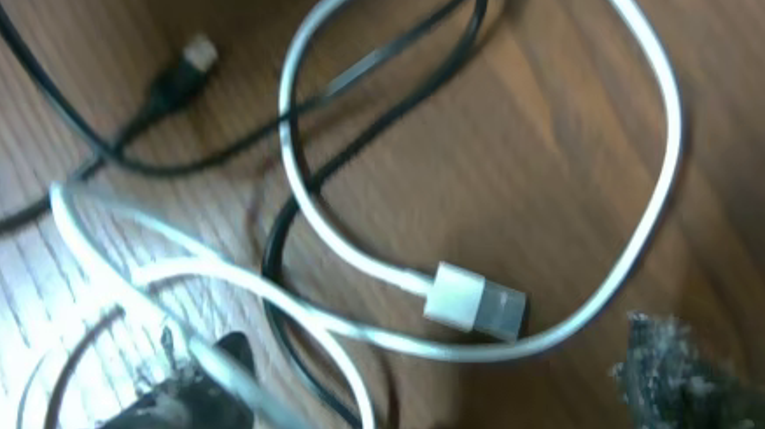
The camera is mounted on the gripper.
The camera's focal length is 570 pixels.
Are the gripper and the plug at (471, 303) aligned to within 0.046 meters? Yes.
How far in front of the end effector tip, along its axis, is the plug at (471, 303) in metres? Round it. Reply in plain English. I'd say 0.06 meters.
